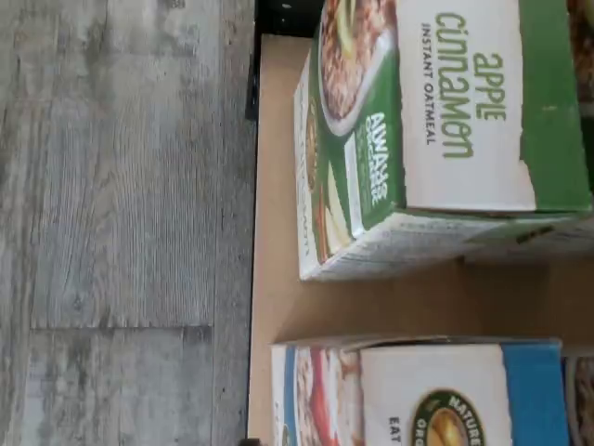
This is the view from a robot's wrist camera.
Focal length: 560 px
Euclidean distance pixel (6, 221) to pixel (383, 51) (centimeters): 35.8
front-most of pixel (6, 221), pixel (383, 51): pixel (383, 51)
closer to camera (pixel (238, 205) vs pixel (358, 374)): pixel (358, 374)
